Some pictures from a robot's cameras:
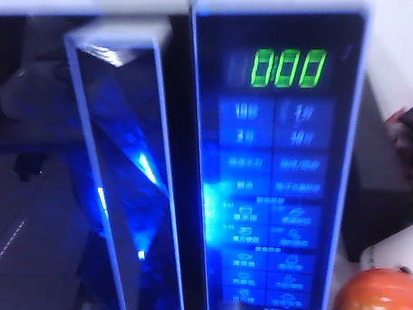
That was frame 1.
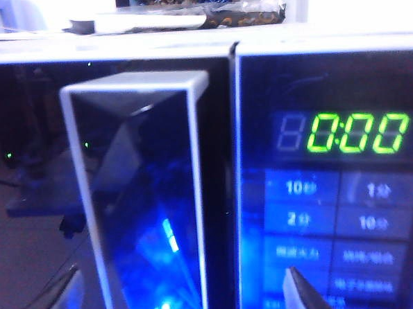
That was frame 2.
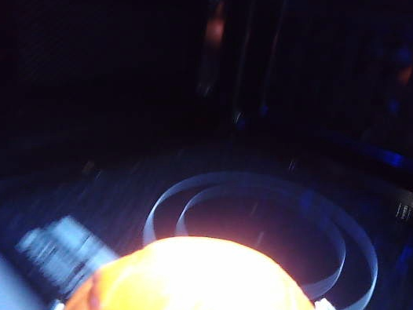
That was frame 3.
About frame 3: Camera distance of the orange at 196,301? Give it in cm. 7.2 cm, roughly.
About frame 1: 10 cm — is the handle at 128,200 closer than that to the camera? no
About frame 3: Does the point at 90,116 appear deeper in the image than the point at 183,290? yes
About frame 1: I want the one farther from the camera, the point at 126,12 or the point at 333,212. The point at 333,212 sits farther back.
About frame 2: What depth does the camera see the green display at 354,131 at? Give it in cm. The depth is 11.3 cm.
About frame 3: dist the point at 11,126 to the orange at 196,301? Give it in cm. Around 24.4 cm, point to point.
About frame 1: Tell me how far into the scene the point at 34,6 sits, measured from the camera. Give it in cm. Around 19.4 cm.
